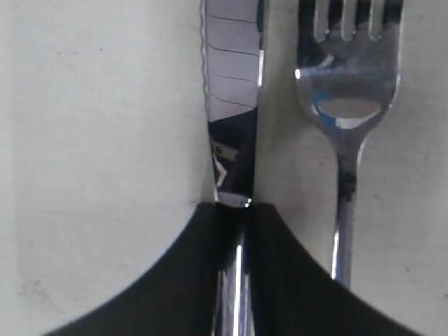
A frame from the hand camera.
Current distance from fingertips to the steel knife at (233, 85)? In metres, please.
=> 0.046 m
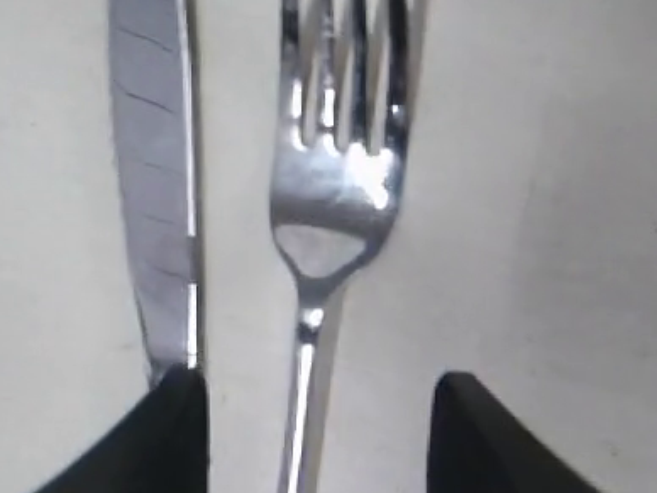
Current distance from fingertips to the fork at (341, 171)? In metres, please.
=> 0.058 m
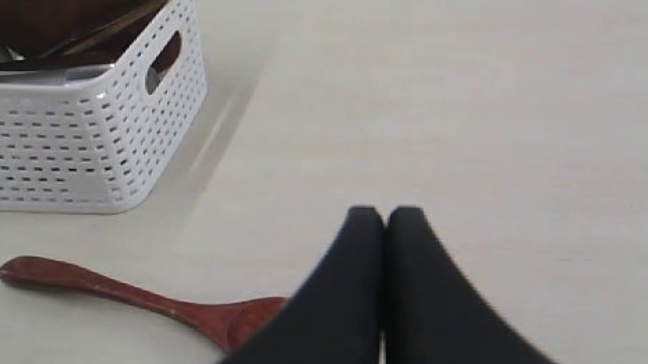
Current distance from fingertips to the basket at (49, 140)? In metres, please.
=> 0.287 m
